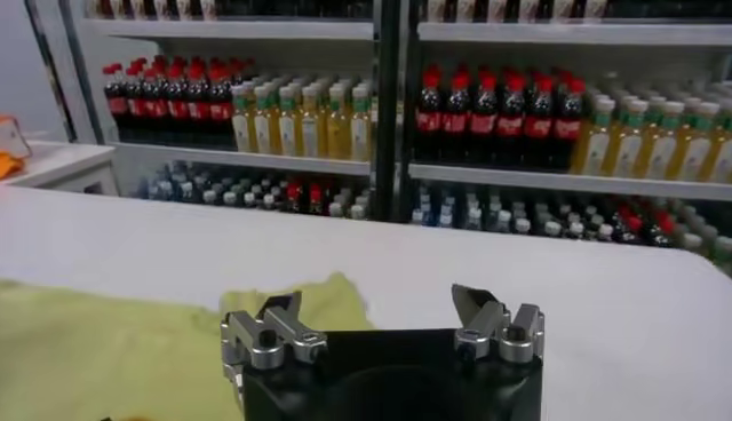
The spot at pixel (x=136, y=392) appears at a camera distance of 31 centimeters.
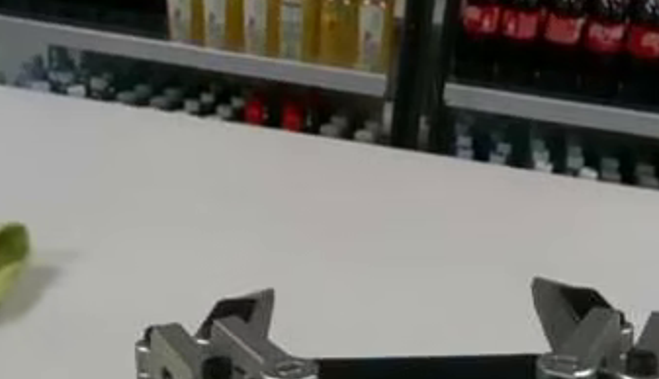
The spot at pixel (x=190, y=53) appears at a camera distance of 122 centimeters.
